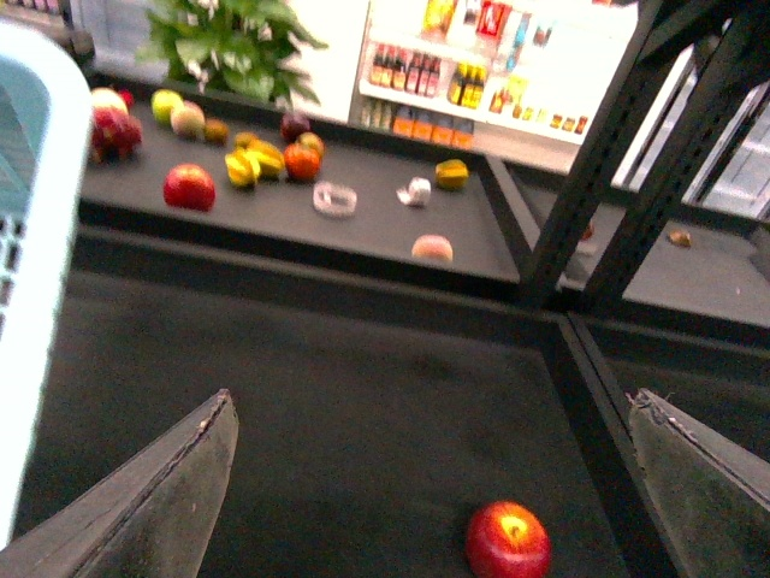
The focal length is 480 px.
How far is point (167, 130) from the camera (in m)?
1.25
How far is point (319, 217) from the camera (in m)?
1.05
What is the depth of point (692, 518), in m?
0.08
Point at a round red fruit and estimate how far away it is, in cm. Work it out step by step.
Position in the image: (508, 537)
Opposite edges: (466, 539), (549, 539)
Apparent size = 549 - 466 = 83 px
Actual size ≈ 8.3 cm
Depth = focal length * actual size / apparent size = 480 * 8.3 / 83 = 48.0 cm
